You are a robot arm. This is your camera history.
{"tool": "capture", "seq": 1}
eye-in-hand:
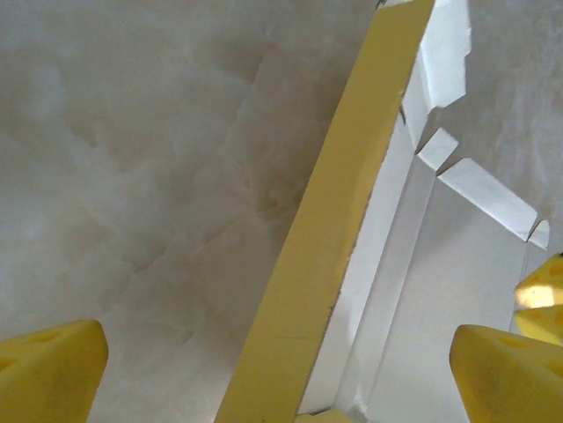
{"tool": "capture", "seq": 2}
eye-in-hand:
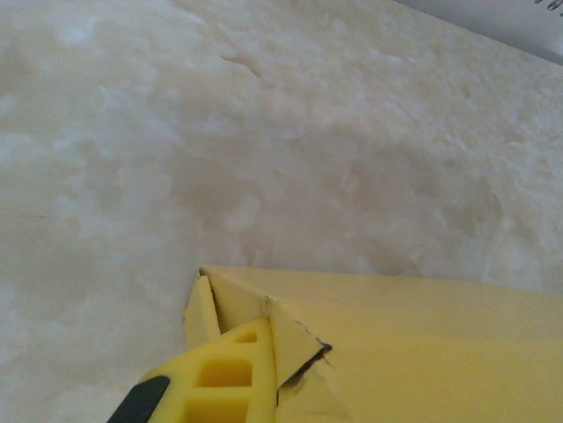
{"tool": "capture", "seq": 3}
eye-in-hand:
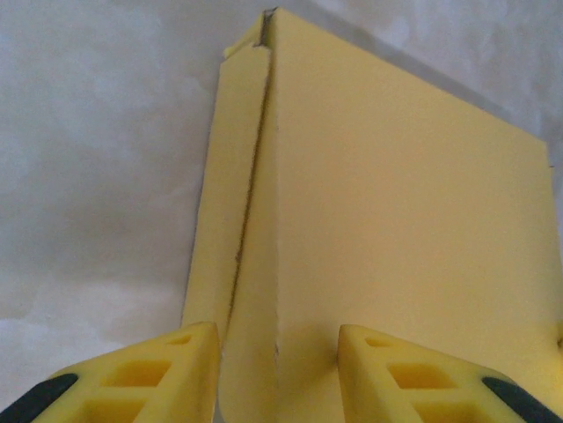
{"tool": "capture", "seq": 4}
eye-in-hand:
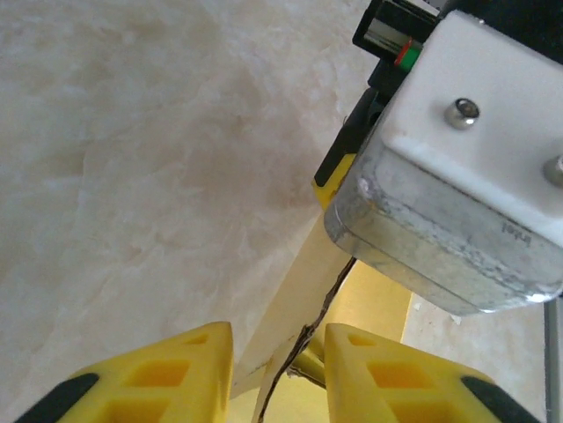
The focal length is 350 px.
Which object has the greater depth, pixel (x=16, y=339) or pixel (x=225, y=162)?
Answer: Pixel (x=225, y=162) is the more distant one.
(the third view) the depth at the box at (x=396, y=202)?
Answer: Depth: 0.125 meters.
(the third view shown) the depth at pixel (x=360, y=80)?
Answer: 0.122 meters or so.
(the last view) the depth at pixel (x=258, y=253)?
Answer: It's 0.278 meters away.
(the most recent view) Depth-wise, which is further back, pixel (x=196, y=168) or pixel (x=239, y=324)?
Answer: Pixel (x=196, y=168) is more distant.
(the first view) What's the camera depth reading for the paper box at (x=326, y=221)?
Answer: That's 0.129 meters.
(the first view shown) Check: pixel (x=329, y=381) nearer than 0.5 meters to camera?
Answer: yes
